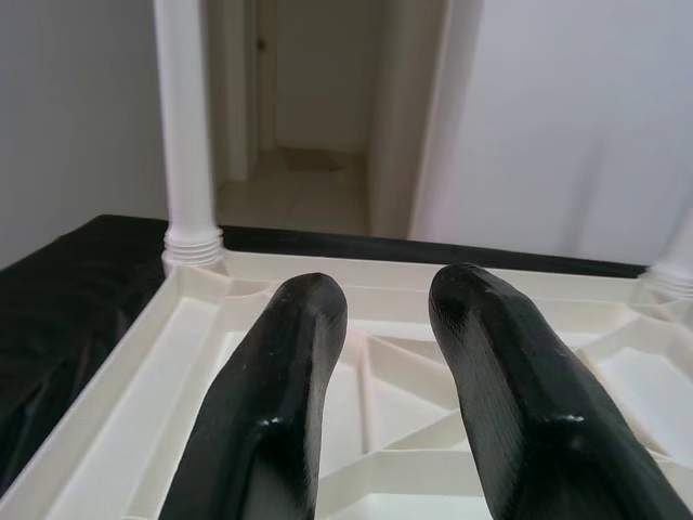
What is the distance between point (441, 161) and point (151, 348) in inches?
21.96

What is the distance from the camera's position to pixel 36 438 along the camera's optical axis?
0.765ft

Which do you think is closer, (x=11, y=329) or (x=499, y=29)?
(x=11, y=329)

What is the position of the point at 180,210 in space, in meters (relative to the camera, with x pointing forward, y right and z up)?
(0.362, -0.141, 0.043)

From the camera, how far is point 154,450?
8.39 inches

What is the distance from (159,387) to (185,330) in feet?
0.218

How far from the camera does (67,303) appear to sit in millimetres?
358

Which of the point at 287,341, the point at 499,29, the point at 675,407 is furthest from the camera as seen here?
the point at 499,29

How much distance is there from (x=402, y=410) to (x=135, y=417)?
0.155 m

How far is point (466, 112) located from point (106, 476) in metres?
0.597

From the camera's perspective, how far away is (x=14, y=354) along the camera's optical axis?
0.967 feet

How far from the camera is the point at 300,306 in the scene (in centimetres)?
7.8

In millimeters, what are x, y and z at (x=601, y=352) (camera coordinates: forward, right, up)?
(343, 193, -69)

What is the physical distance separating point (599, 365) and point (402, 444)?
0.186 metres

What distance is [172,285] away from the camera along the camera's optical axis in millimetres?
359

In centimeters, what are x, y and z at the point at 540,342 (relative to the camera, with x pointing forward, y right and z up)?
(6.6, 2.8, -1.2)

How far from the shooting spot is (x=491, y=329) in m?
0.071

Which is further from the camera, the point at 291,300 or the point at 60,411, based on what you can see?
the point at 60,411

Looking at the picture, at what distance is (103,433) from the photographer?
239 mm

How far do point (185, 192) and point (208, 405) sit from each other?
32.2cm

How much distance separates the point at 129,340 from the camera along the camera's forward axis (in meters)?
0.281

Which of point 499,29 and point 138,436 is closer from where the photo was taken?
point 138,436

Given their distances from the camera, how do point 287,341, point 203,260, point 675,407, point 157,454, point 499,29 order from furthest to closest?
point 499,29 > point 203,260 > point 675,407 > point 157,454 > point 287,341
